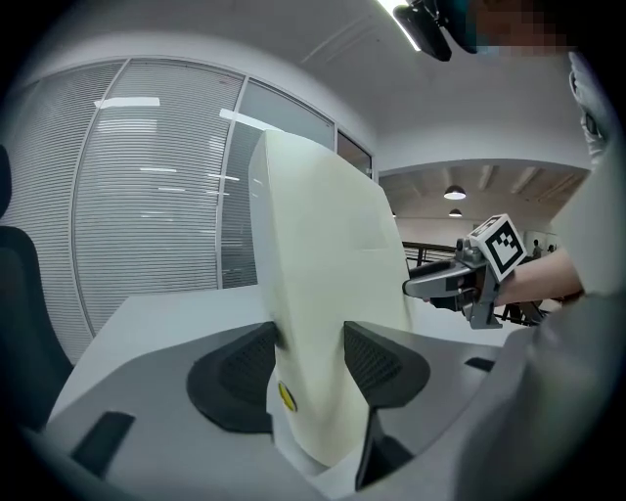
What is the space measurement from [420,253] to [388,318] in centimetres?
193.8

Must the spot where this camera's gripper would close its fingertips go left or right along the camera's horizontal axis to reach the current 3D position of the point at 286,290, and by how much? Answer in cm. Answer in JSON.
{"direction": "left", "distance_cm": 2.3}

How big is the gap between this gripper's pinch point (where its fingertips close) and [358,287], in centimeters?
4.0

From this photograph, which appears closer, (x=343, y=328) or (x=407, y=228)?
(x=343, y=328)

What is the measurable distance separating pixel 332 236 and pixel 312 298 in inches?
1.93

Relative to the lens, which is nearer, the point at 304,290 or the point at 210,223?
the point at 304,290

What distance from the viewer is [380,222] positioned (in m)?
0.158

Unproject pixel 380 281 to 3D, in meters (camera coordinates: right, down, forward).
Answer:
(0.069, 0.029, 0.135)

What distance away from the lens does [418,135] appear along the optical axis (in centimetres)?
140.4

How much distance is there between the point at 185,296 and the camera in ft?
1.258

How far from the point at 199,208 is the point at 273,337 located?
945 millimetres

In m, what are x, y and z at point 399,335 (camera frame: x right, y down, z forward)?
(0.046, 0.043, 0.064)

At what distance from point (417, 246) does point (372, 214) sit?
1.949 meters

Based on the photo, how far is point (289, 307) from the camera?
85mm

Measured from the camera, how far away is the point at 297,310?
3.47 inches

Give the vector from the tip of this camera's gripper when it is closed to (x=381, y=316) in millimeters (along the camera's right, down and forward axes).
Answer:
(61, 9, 17)

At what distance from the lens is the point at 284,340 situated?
88 millimetres

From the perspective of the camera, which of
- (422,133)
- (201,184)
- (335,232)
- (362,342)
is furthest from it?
(422,133)

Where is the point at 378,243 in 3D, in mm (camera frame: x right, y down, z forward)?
(70, -9, 145)

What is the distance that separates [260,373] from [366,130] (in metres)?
2.456

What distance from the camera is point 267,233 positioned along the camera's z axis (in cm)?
9.8

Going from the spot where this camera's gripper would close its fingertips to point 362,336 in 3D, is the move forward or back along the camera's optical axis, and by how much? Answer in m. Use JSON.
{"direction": "back", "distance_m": 0.036}

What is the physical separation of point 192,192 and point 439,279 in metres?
1.071

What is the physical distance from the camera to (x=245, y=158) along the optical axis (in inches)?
33.17

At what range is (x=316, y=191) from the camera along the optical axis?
11.4 centimetres

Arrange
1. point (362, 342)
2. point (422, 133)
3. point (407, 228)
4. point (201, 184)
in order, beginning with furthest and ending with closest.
point (407, 228) → point (422, 133) → point (201, 184) → point (362, 342)

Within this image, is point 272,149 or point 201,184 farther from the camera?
point 201,184
